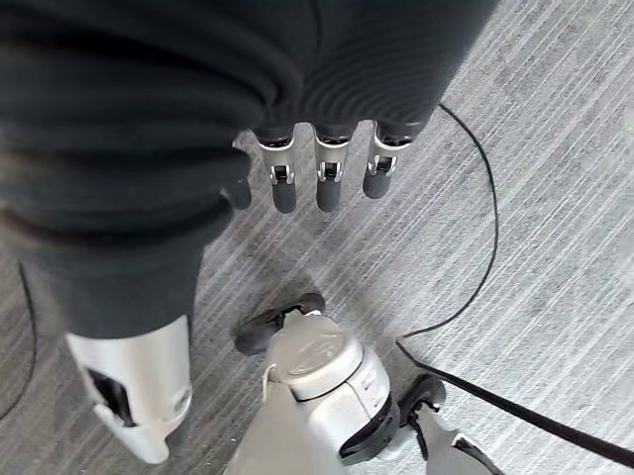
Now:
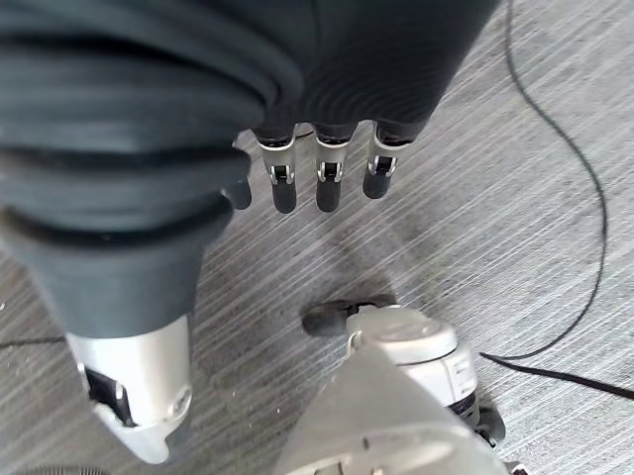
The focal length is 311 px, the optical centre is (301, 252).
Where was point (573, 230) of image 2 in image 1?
[461, 188]
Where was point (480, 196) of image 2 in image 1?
hidden
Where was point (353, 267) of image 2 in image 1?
[273, 273]
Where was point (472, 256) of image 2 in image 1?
[379, 235]
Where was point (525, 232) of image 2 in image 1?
[421, 200]
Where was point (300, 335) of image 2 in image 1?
[237, 357]
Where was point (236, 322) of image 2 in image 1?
hidden
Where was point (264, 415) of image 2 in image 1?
[222, 447]
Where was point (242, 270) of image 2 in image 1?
hidden
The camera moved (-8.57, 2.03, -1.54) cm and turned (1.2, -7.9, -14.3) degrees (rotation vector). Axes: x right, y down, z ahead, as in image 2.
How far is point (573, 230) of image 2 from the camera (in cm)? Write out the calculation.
In image 1: (461, 188)
Lens distortion: small
With the camera's turn undone = (461, 188) rotated by (-1.2, 7.9, 14.3) degrees = (530, 240)
Disparity in x = 530 - 573 = -43 px
Pixels from centre = 530 - 301 = 229 px
Depth = (focal length * move right - pixels from centre * move ahead) / disparity = (311 * (-8.57) - 229 * (-1.54)) / (-43) = (-2665.27 - (-352.66)) / (-43) = -2312.61 / (-43) = 53.8 cm
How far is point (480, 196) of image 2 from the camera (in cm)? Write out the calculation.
In image 1: hidden, so can't triangulate
Estimated depth ~ 57.0 cm
